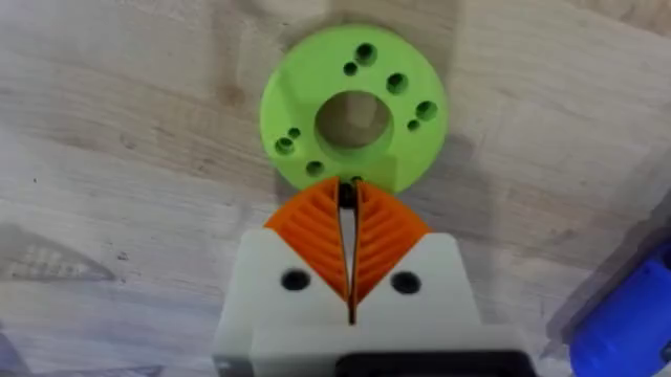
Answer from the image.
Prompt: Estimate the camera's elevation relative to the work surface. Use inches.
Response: approximately 7.6 inches

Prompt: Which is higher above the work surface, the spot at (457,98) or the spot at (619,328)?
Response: the spot at (619,328)

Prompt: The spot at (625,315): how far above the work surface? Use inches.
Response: approximately 1.0 inches

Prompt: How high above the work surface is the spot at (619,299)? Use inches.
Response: approximately 0.6 inches

